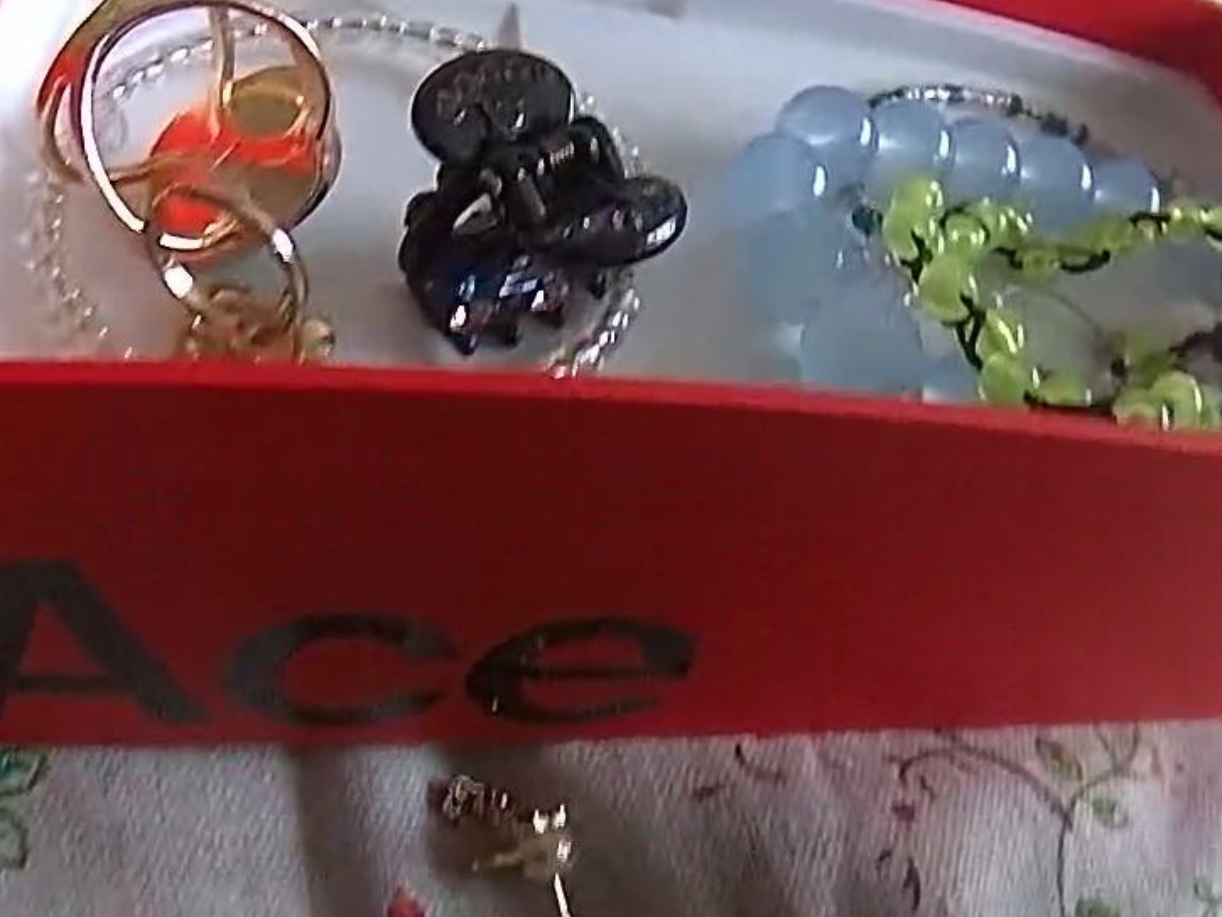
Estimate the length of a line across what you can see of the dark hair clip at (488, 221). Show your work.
Real span ≈ 2.3 cm
Endpoints: (412, 298), (596, 114)
Apparent span = sqrt((596 - 412)^2 + (298 - 114)^2) = 260 px
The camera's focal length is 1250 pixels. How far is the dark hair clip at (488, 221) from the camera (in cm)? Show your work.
Distance = focal length * real span / apparent span = 1250 * 2.3 / 260 = 11.1 cm
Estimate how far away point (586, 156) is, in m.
0.103
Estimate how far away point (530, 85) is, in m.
0.104
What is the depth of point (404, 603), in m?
0.105
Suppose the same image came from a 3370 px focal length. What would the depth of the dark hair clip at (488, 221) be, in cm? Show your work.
Distance = focal length * real span / apparent span = 3370 * 2.3 / 260 = 29.8 cm
